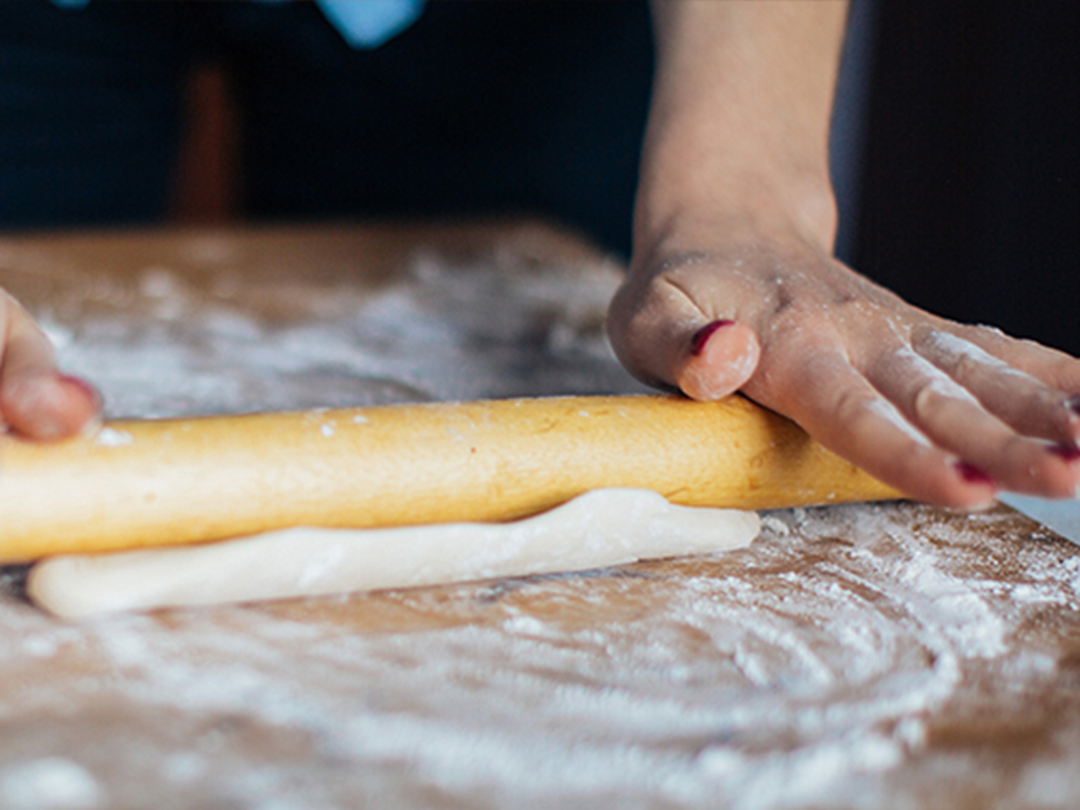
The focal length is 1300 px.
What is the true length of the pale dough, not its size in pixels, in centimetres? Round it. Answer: about 23cm
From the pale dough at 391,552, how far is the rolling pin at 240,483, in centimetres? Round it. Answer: about 5cm
